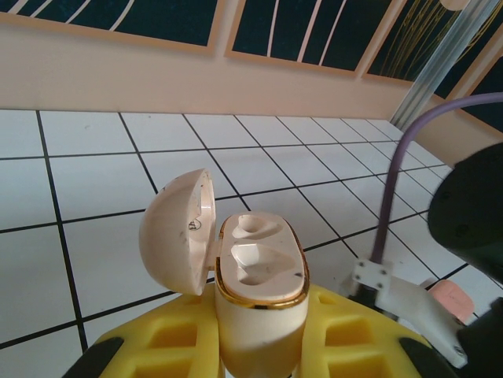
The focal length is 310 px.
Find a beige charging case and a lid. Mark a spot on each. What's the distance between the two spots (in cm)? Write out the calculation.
Beige charging case: at (255, 257), depth ≈ 8.1 cm
Lid: at (177, 228), depth ≈ 6.2 cm
Gap in the image plane ≈ 1.9 cm
Depth gap = 8.1 − 6.2 = 1.9 cm
Total distance = √(gap in the image plane² + depth gap²) = √(1.9² + 1.9²) = 2.7 cm
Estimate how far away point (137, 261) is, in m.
0.280
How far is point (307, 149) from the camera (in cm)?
56.0
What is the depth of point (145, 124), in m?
0.452
